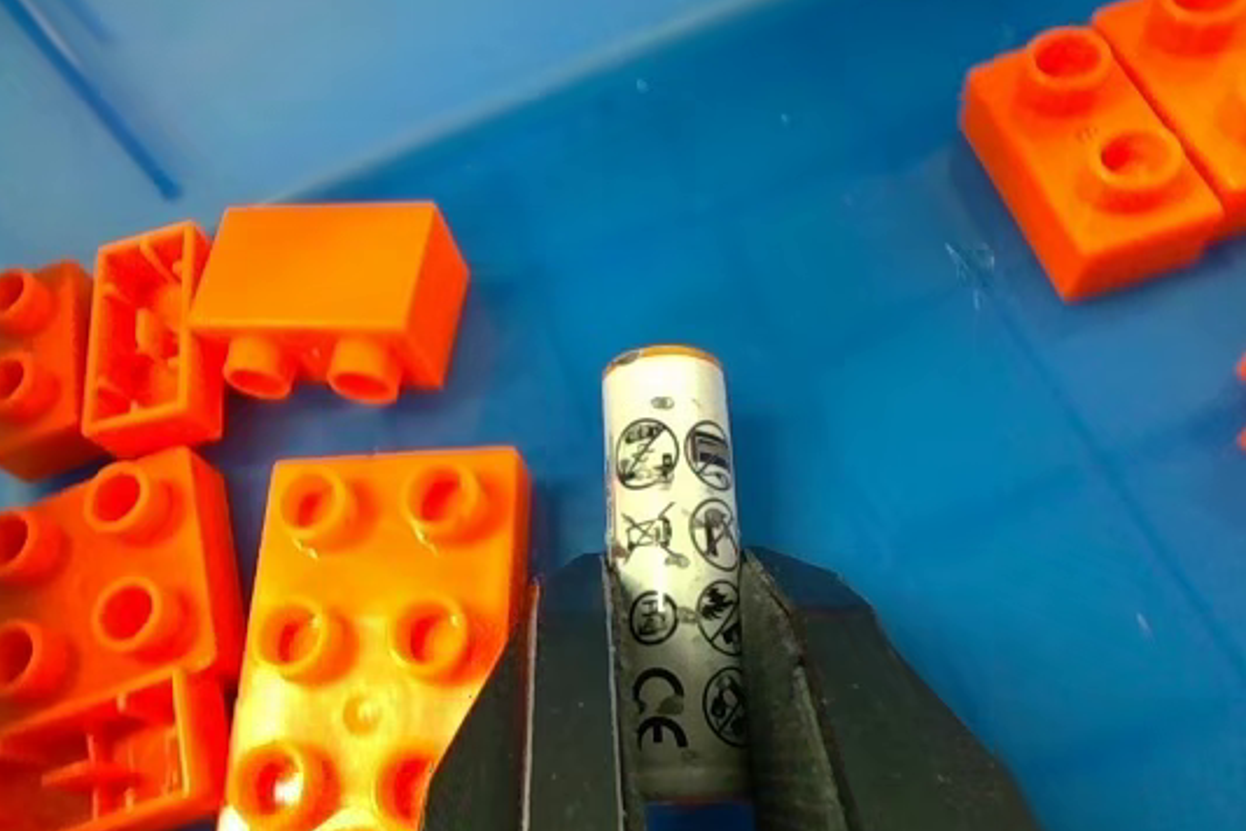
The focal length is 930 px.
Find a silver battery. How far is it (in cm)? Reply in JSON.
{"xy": [673, 561], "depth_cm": 9.7}
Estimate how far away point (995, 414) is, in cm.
11.8
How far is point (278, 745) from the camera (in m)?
0.10
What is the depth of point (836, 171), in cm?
13.7
